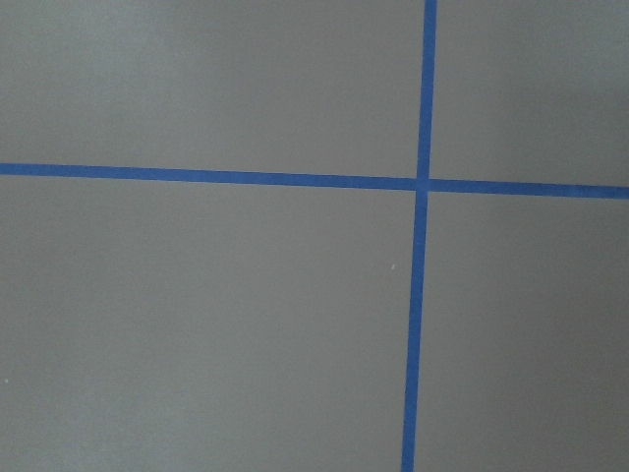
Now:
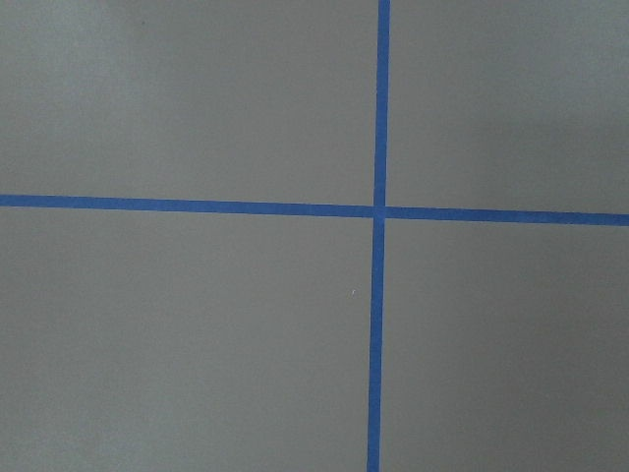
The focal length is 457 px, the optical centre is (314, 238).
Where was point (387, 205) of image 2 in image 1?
[431, 177]
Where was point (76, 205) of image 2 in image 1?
[115, 174]
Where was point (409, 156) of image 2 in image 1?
[455, 127]
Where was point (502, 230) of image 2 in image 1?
[552, 205]
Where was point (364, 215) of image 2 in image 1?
[406, 188]
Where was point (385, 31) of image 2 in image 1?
out of view
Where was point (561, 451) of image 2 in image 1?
[606, 434]
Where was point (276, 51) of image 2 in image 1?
[318, 17]
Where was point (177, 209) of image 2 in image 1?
[216, 180]
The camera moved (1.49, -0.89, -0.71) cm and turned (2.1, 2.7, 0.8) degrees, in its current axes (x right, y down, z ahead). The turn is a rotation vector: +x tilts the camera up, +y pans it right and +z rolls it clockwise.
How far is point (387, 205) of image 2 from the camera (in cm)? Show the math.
Match in image 1: (431, 177)
Lens distortion: small
Corrected for the turn = (431, 177) rotated by (-2.1, -2.7, -0.8) degrees = (407, 193)
Shift in x = 407 - 387 = 20 px
Pixels from centre = 407 - 314 = 93 px
Depth = (focal length · move right - pixels from centre · move ahead) / shift = (457 · 1.49 - 93 · (-0.71)) / 20 = (680.93 - (-66.03)) / 20 = 746.96 / 20 = 37.3 cm
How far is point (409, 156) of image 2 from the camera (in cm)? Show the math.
Match in image 1: (455, 127)
Lens distortion: small
Corrected for the turn = (455, 127) rotated by (-2.1, -2.7, -0.8) degrees = (429, 144)
Shift in x = 429 - 409 = 20 px
Pixels from centre = 429 - 314 = 115 px
Depth = (focal length · move right - pixels from centre · move ahead) / shift = (457 · 1.49 - 115 · (-0.71)) / 20 = (680.93 - (-81.65)) / 20 = 762.58 / 20 = 38.1 cm
